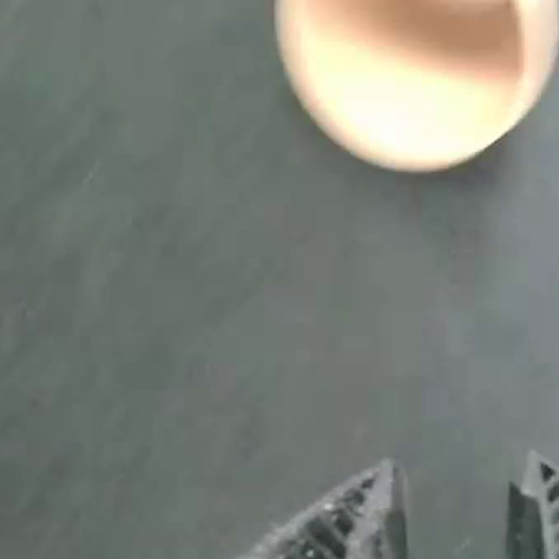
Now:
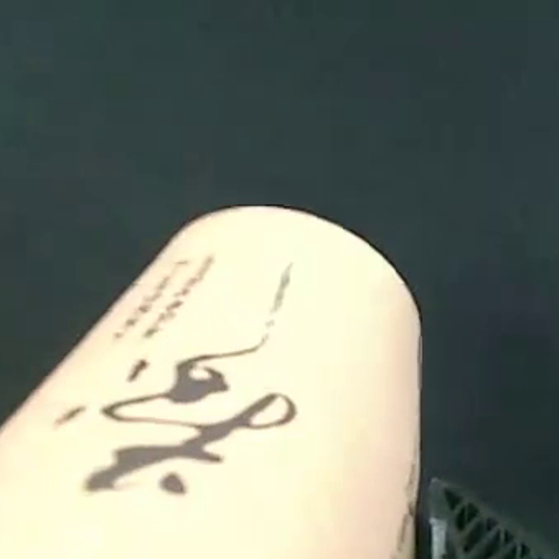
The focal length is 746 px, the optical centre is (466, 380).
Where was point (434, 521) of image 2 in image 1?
on the gripper
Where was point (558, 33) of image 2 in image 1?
out of view
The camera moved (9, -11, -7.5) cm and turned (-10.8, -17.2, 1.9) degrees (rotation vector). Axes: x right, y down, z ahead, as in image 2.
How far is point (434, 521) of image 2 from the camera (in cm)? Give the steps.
Match in image 1: it moves with the camera, so can't triangulate
Estimated depth ~ 12.8 cm
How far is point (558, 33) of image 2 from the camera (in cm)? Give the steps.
Match in image 1: out of view, so can't triangulate
Estimated depth ~ 36.3 cm
